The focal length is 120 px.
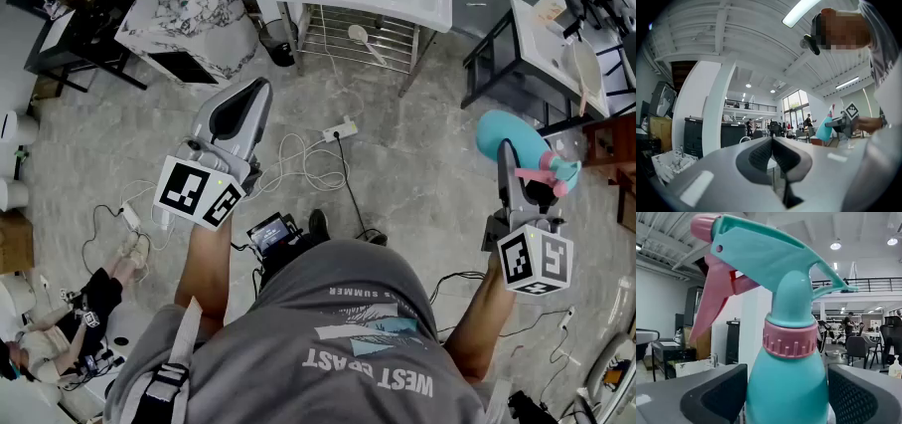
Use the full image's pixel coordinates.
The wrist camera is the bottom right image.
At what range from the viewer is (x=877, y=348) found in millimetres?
2218

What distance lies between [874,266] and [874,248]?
101.6cm

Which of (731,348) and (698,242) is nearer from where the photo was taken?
(731,348)

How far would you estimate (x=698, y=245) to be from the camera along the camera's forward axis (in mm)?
2135

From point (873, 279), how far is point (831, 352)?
448.7 centimetres

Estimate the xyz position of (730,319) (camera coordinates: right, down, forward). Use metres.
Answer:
(-0.630, 0.032, 2.015)

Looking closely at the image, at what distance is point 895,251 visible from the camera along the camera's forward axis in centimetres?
373.5

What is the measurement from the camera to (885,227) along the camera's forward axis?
3125mm

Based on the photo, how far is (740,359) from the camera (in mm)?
1274

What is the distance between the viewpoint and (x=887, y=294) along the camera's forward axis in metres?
4.395

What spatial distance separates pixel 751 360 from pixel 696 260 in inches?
109.41

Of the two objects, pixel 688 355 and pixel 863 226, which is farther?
pixel 863 226

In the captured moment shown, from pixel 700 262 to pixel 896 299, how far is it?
324.89 inches

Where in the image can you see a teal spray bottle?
[788,377]

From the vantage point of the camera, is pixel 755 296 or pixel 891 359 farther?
pixel 891 359

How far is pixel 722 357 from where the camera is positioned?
190.9 centimetres

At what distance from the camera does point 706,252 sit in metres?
2.205

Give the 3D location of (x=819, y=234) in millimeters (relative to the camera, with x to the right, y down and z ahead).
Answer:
(2677, -4570, 5281)
